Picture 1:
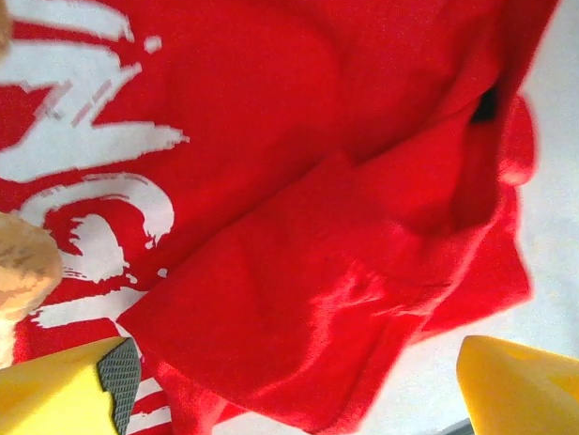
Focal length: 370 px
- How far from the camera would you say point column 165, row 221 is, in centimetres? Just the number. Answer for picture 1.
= 14.7
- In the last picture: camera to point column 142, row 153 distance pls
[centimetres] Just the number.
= 14.0
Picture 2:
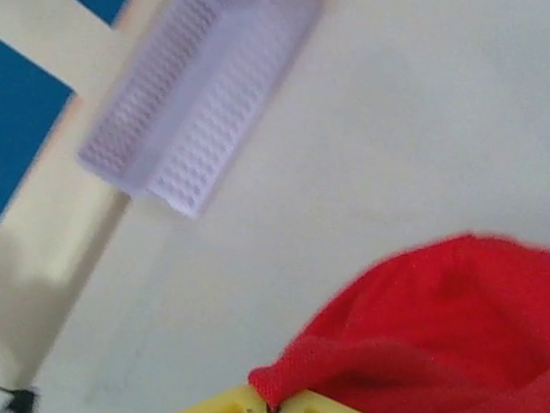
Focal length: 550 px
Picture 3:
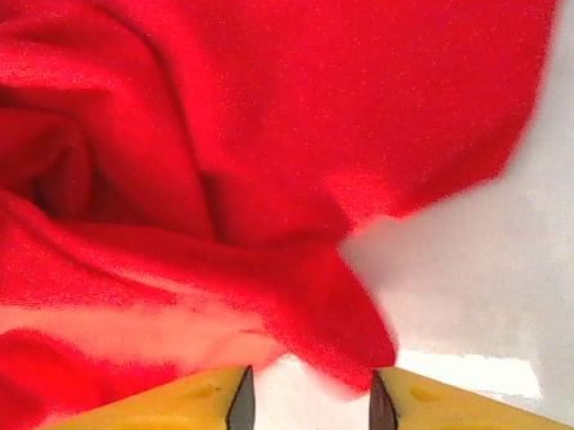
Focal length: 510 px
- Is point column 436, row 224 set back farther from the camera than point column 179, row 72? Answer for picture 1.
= yes
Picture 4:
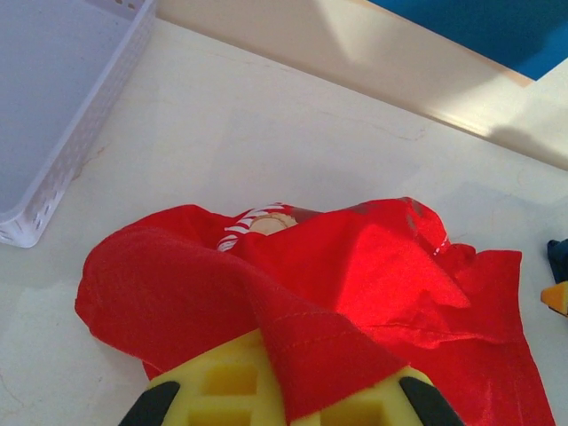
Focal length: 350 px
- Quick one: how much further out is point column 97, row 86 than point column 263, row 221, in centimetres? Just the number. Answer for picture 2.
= 23.3
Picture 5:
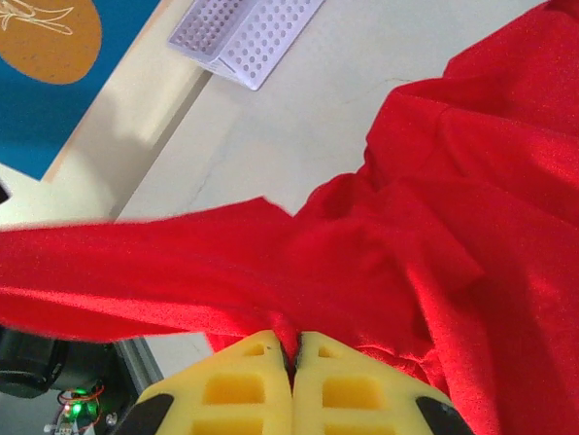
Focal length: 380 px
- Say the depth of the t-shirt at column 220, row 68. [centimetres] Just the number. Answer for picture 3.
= 14.7
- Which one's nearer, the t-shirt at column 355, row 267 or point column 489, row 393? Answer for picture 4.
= t-shirt at column 355, row 267
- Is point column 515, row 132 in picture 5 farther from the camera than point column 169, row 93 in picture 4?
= no
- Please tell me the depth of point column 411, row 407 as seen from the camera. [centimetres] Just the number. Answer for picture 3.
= 7.4
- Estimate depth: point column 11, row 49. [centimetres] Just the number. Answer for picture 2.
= 71.8
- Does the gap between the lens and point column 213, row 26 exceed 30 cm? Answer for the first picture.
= no
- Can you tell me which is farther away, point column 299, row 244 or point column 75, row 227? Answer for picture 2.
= point column 75, row 227
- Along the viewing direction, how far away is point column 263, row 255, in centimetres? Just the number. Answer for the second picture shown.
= 54.4
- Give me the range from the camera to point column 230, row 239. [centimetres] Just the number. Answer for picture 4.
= 29.9
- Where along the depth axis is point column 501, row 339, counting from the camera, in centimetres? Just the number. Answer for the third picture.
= 15.7
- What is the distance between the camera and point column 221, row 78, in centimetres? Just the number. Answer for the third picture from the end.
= 14.7
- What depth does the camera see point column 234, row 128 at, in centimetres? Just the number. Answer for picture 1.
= 15.1
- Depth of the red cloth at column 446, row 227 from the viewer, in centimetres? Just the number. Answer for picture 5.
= 21.3
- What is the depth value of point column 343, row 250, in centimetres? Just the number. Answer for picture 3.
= 17.0
